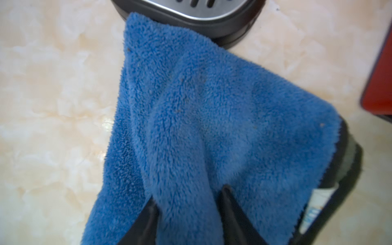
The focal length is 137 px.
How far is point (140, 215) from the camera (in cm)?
6.8
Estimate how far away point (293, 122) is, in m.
0.09
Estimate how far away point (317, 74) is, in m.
0.10
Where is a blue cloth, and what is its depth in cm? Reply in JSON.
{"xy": [212, 106], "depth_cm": 9.1}
